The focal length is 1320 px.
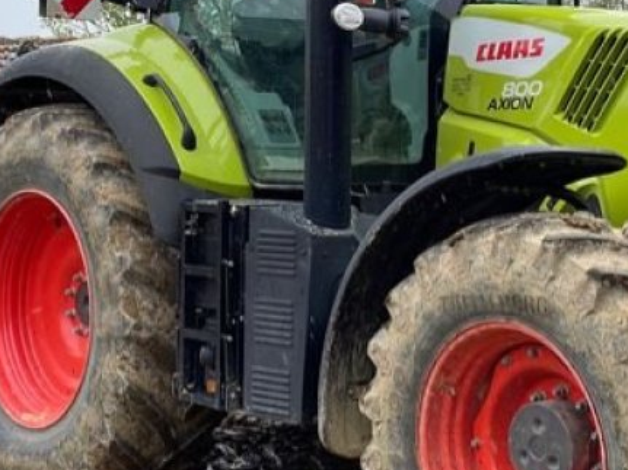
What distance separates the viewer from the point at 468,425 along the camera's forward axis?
3674 millimetres

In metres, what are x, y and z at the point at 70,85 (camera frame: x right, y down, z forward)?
(-0.92, -0.57, 4.98)

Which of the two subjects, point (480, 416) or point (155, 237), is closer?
point (480, 416)

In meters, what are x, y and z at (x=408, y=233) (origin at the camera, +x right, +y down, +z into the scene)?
(0.28, 0.00, 3.84)

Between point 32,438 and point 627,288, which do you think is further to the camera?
point 32,438

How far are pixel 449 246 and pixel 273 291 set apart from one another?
848 millimetres

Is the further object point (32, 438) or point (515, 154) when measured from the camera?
point (32, 438)

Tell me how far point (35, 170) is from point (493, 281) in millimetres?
2359

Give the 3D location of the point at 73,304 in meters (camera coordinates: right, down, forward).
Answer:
(-0.99, 0.29, 5.49)

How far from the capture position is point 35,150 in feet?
16.9

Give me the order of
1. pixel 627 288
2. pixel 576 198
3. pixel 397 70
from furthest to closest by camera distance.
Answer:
pixel 397 70
pixel 576 198
pixel 627 288

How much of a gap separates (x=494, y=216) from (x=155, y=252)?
4.76 ft

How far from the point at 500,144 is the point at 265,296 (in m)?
0.90

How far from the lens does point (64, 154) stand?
499cm

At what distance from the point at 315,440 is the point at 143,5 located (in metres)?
2.23

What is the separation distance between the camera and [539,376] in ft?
11.7

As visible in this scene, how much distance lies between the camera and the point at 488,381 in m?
3.67

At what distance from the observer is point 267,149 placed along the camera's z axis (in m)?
4.61

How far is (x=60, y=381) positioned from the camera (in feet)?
18.1

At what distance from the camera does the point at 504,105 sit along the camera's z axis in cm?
427

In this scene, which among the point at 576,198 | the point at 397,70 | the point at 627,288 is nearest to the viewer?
the point at 627,288

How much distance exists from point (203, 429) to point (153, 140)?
3.63 feet

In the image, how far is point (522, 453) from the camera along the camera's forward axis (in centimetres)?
348
